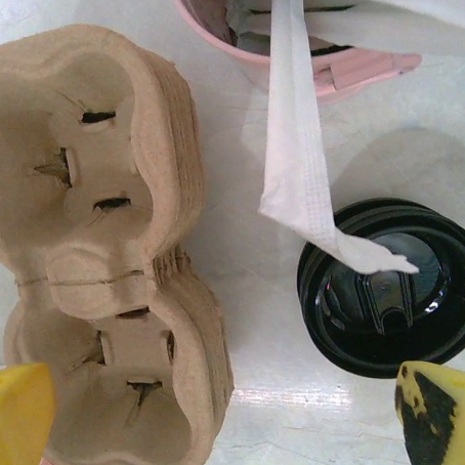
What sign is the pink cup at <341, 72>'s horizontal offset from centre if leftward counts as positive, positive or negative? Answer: negative
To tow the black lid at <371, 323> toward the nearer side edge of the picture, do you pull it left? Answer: no
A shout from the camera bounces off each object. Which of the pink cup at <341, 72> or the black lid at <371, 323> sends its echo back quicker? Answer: the pink cup
